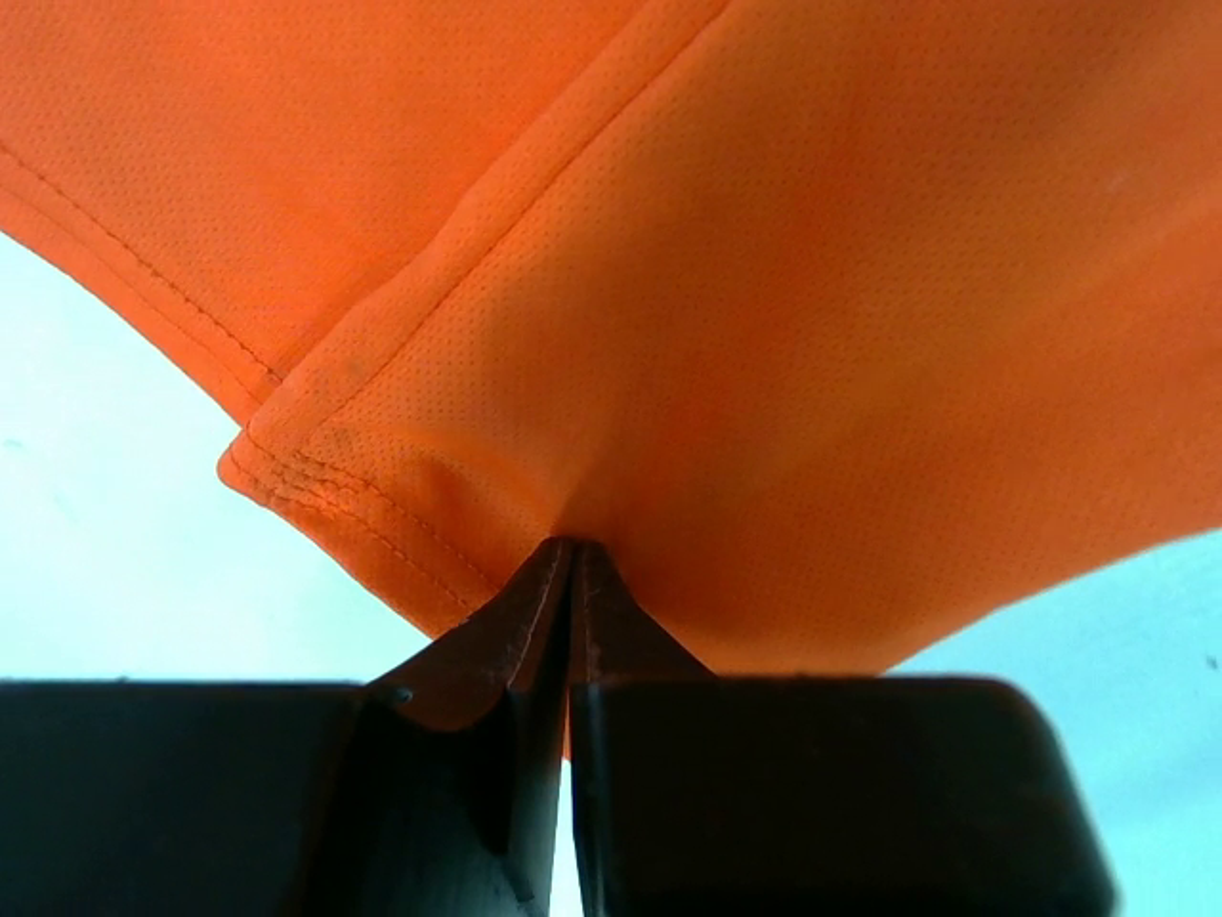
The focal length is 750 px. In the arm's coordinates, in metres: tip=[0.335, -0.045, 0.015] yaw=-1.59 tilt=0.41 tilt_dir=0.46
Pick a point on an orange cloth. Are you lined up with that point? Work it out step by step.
Orange cloth: at (808, 304)
Going straight down, the gripper lands at: (584, 540)
Error right in the image ≈ 0.037 m
Error up in the image ≈ 0.055 m
Image right, in the arm's axes = (cos(yaw), sin(yaw)) = (cos(-1.59), sin(-1.59)) = (-0.019, -1.000)
Image up, in the arm's axes = (-sin(yaw), cos(yaw)) = (1.000, -0.019)
Move = error right × image right + error up × image up = 0.037 × (-0.019, -1.000) + 0.055 × (1.000, -0.019) = (0.054, -0.038) m
Goal = tip + move = (0.335, -0.045) + (0.054, -0.038) = (0.389, -0.083) m
Distance to move = √(0.054² + (-0.038)²) = 0.066 m
Lined up (within 0.02 m)? 0.066 ≥ 0.02, so no
